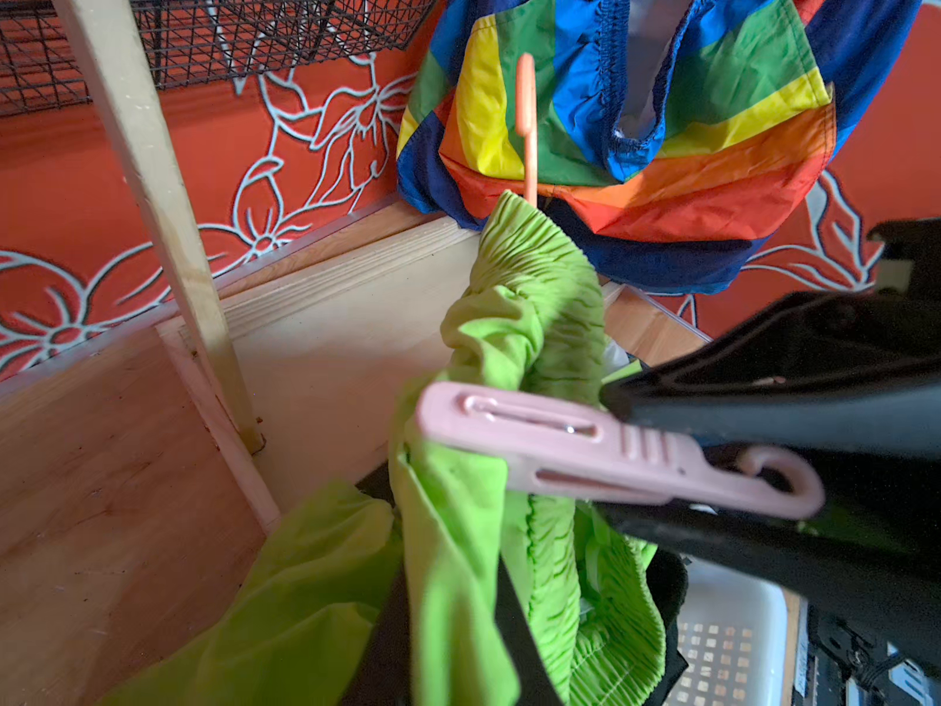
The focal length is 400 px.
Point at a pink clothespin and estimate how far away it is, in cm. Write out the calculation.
Pixel: (597, 452)
Opposite edges: (611, 502), (626, 424)
Span in pixels = √((626 - 611)² + (502 - 424)²) = 79 px
Actual span ≈ 1.9 cm
Distance = focal length × actual span / span in pixels = 400 × 1.9 / 79 = 9.6 cm
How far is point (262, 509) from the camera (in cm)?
34.1
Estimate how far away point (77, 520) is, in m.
0.319
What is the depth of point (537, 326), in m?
0.135
